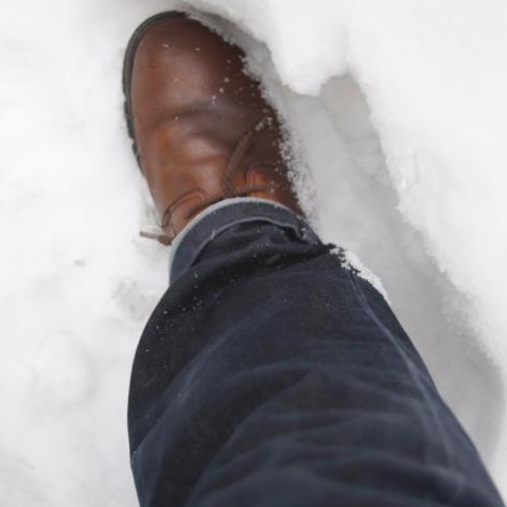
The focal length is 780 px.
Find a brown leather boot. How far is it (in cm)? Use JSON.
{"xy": [199, 121], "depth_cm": 61.3}
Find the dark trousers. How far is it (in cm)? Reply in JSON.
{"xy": [295, 408], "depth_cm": 36.0}
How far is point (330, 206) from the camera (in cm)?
60.8
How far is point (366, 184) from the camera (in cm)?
58.8
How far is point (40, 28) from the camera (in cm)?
58.7
